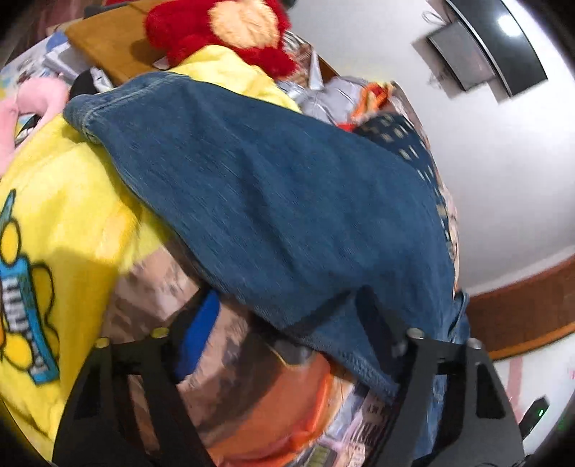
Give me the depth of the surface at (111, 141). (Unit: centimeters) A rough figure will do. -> roughly 8 cm
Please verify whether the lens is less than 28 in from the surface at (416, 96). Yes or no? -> no
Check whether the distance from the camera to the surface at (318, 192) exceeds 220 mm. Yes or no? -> no
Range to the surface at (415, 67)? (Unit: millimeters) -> roughly 857 mm
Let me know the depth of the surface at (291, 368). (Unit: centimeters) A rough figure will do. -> roughly 15 cm
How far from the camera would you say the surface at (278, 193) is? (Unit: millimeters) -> roughly 115 mm
